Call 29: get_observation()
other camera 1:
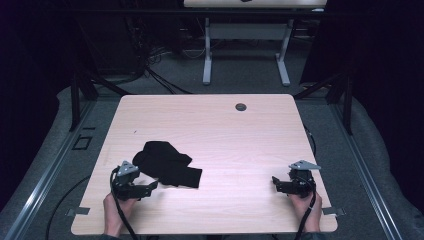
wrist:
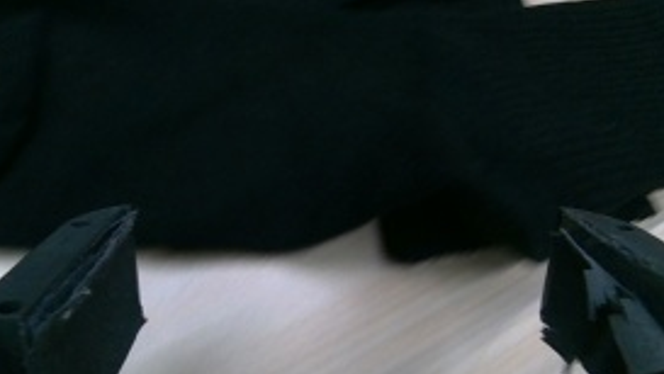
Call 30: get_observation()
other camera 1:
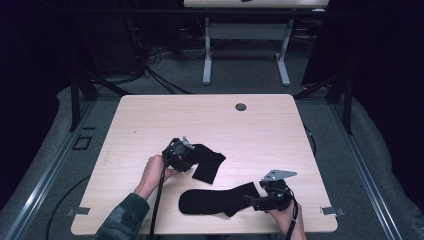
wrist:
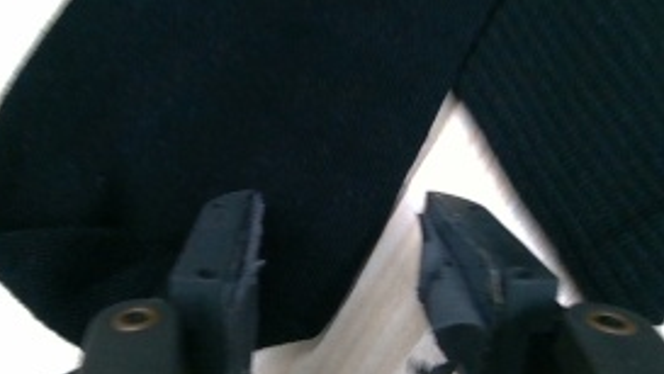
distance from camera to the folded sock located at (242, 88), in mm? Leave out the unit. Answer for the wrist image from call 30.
115
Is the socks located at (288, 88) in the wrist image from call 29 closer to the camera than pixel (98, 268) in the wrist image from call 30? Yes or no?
no
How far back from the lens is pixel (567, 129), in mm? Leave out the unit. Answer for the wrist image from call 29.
165
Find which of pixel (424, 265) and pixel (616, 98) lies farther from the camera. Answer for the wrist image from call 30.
pixel (616, 98)
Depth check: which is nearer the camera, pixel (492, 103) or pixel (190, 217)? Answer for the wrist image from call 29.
pixel (190, 217)
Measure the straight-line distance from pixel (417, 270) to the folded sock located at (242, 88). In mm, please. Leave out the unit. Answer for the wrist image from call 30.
55
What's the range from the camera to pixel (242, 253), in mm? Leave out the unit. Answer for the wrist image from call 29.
133
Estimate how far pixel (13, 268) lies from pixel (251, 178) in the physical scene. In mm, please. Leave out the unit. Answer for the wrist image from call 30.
51
